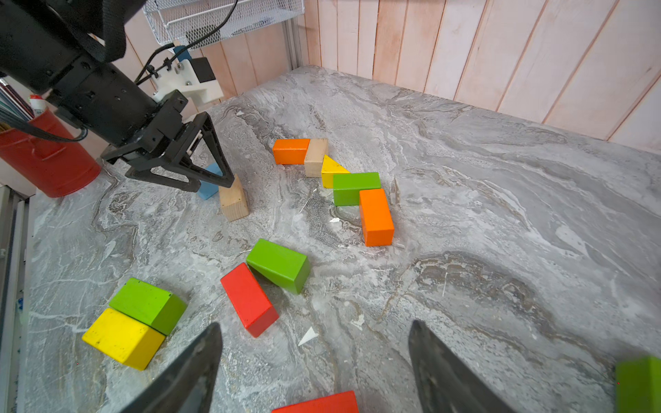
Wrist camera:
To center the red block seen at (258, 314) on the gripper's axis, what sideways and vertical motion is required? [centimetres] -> 5.3 centimetres left and 8.6 centimetres down
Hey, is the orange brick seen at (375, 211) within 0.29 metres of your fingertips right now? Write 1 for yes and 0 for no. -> 1
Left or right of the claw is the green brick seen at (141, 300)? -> left
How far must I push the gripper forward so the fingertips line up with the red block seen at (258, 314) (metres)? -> about 0.079 metres
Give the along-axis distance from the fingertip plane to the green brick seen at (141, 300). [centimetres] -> about 9.9 centimetres
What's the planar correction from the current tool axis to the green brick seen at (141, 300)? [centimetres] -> 17.4 centimetres left and 9.2 centimetres down
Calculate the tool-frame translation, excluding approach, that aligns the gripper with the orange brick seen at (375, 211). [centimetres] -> 6.4 centimetres right and 3.7 centimetres down
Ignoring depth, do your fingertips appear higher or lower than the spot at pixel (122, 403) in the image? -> higher
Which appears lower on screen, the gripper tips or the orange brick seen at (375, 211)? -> the gripper tips
